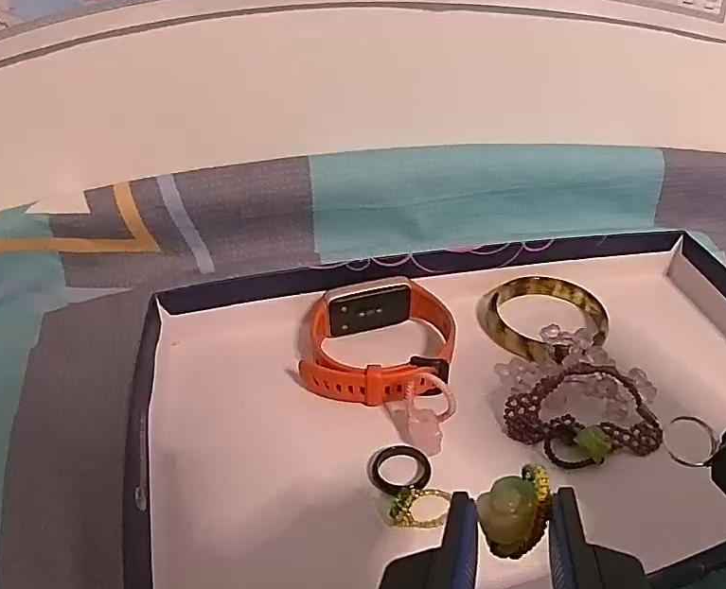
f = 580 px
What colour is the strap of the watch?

Orange

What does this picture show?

A gripper holds a beaded ring with a pale green stone above a shallow white-lined box containing a watch, bracelets and other rings.

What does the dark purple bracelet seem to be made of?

It seems to be made of small beads strung together.

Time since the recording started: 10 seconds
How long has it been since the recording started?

10 seconds

For this image, determine the depth of the spot @ (x=509, y=512). Tell me briefly.

Around 0.113 m.

Report the depth value at the point at (x=279, y=546). Answer in a sentence.

The point at (x=279, y=546) sits about 0.188 m away.

